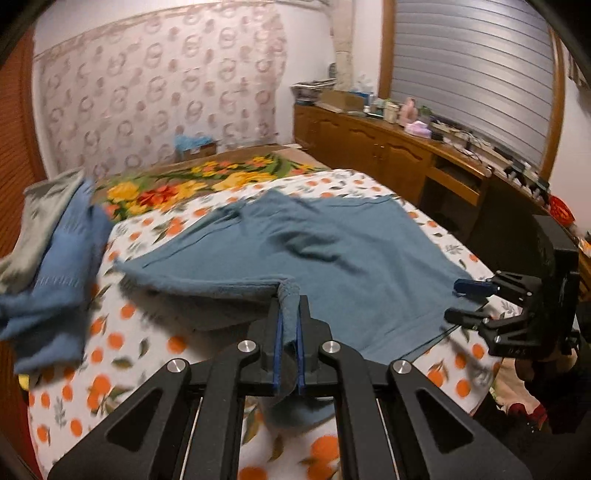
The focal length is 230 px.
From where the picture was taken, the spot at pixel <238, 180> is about 3.4 feet away.
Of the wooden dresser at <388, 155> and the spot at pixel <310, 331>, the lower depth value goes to the spot at pixel <310, 331>.
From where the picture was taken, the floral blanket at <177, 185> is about 3.3 feet away.
